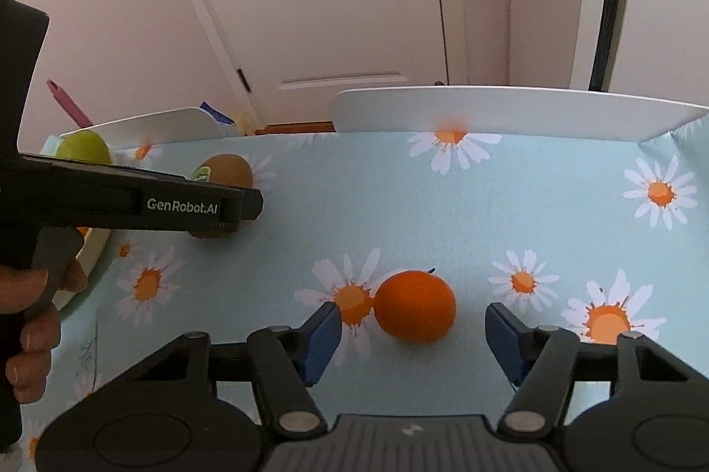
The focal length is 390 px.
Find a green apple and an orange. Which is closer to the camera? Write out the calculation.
Green apple: at (83, 145), depth ≈ 22.0 cm
Orange: at (415, 306), depth ≈ 16.3 cm
Compare the depths: 16.3 < 22.0
Closer: orange
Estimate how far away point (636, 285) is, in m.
0.18
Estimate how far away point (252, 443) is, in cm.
4.9
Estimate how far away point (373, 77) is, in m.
1.26
